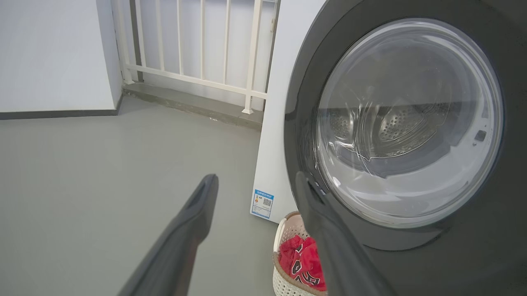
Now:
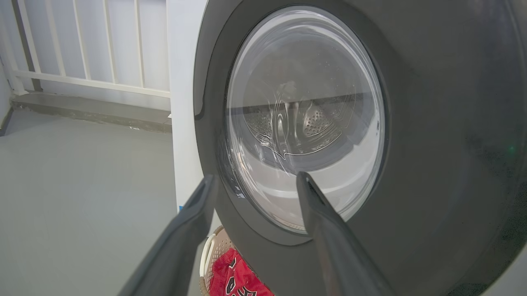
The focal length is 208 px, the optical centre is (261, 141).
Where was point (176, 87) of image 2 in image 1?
[270, 85]
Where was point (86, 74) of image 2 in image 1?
[180, 69]
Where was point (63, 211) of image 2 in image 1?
[160, 179]
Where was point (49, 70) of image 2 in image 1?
[152, 65]
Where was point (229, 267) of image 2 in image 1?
[296, 251]
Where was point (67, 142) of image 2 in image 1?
[162, 125]
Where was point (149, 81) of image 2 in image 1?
[230, 79]
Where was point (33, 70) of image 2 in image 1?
[140, 64]
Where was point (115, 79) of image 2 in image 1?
[202, 76]
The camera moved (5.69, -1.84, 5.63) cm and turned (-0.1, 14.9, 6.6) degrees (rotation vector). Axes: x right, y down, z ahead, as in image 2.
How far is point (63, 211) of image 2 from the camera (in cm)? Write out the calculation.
Same point in image 1: (160, 179)
Lens distortion: too large to triangulate
Estimated depth ≈ 66.3 cm
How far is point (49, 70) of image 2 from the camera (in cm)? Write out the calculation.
Same point in image 1: (152, 65)
Lens distortion: too large to triangulate
Estimated depth ≈ 118.2 cm
